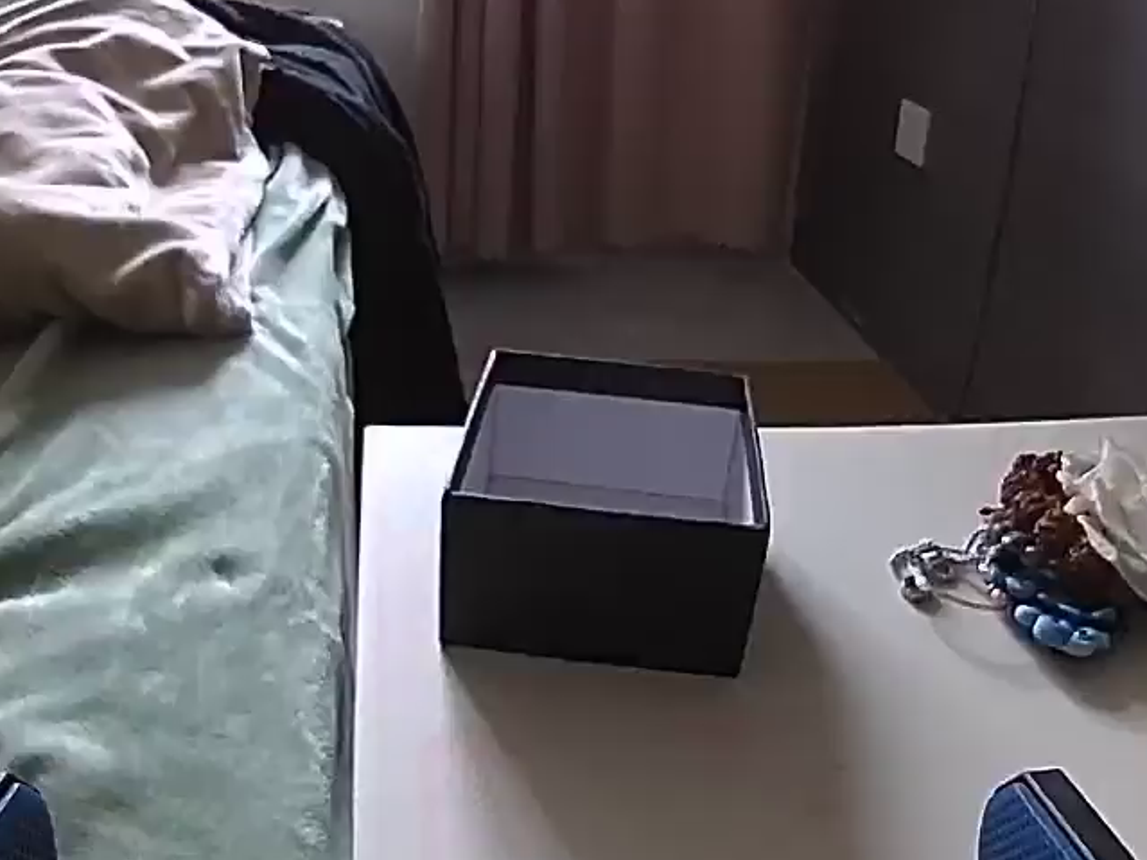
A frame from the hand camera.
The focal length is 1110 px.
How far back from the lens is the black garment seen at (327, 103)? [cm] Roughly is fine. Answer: From the lens, the black garment seen at (327, 103) is about 96 cm away.
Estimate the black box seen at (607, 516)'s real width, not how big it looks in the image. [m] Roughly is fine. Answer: The black box seen at (607, 516) is approximately 0.10 m in width.
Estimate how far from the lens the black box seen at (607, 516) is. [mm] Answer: The black box seen at (607, 516) has a depth from the camera of 339 mm.
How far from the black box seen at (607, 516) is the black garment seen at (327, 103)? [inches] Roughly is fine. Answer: From the black garment seen at (327, 103) to the black box seen at (607, 516) it is 29 in.
